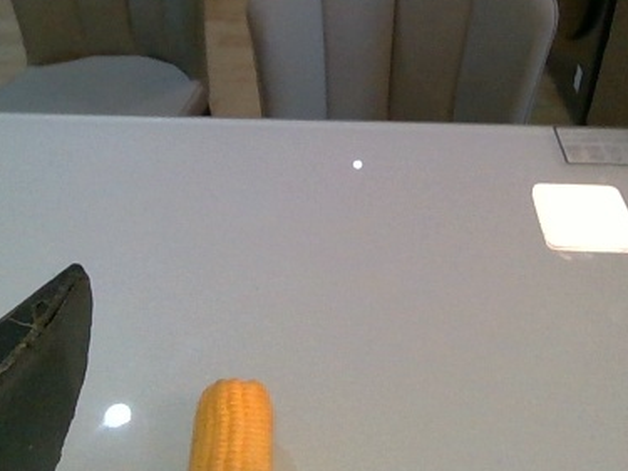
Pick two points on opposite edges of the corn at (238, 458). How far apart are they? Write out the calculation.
True size ≈ 5.0 cm
Edges: (189, 457), (273, 460)
Size in the image = √((273 − 189)² + (460 − 457)²) = 84 px
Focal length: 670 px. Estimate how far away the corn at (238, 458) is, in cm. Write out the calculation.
Depth = focal length × true size ÷ size in the image = 670 × 5.0 ÷ 84 = 39.9 cm
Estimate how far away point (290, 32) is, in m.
1.05
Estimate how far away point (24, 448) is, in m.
0.08
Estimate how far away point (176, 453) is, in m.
0.44
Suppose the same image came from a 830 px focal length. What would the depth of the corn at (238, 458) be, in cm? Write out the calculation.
Depth = focal length × true size ÷ size in the image = 830 × 5.0 ÷ 84 = 49.4 cm
